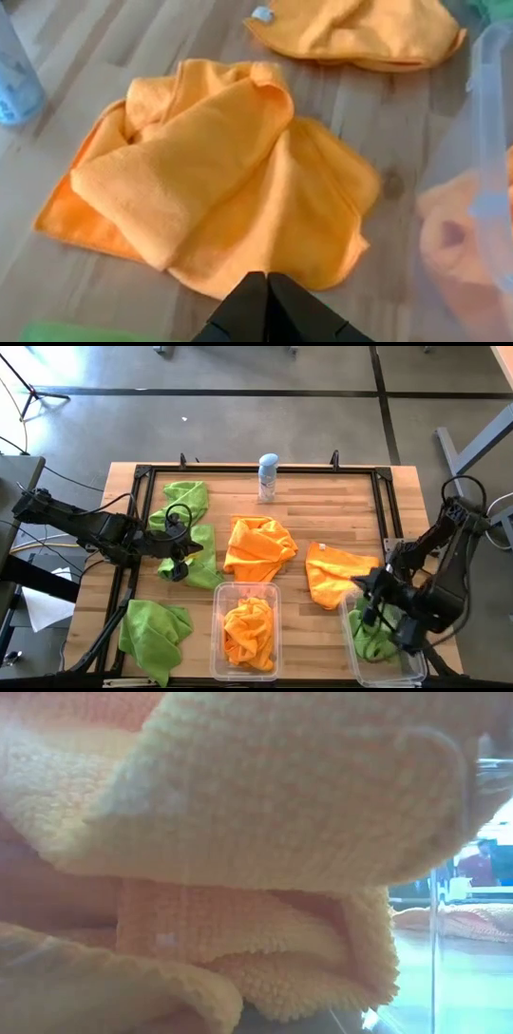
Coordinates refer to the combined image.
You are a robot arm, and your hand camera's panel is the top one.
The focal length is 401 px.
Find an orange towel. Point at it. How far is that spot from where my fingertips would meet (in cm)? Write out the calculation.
Where the fingertips would meet: pixel (271, 293), depth ≈ 11.0 cm
Orange towel: pixel (220, 171), depth ≈ 31.8 cm
Ahead = object depth - fingertip depth = 31.8 - 11.0 = 20.8 cm
Right of the fingertips ≈ -2.1 cm
Down from the fingertips ≈ -6.1 cm
Distance = √(ahead² + right² + down²) = √(20.8² + (-2.1)² + (-6.1)²) = 21.8 cm
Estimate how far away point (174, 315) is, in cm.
30.2
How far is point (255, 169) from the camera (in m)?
0.339
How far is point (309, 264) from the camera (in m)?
0.307
